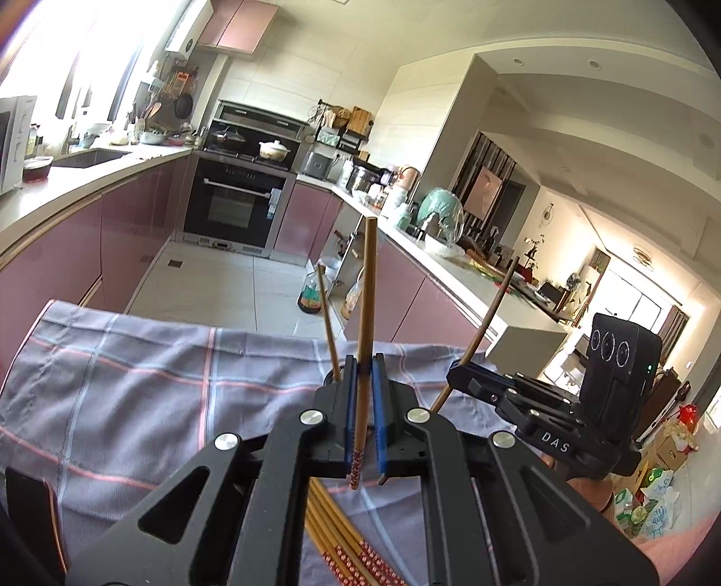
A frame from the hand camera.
Query: Pixel 346,194 vs pixel 355,100: is the first one nearer the camera?
Result: yep
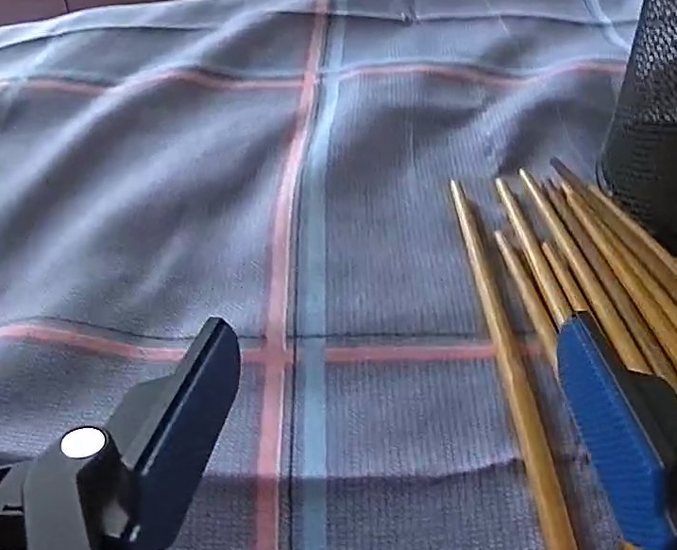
Query: Pixel 214,457 vs pixel 183,441: is the first one nearer the camera?
Result: nope
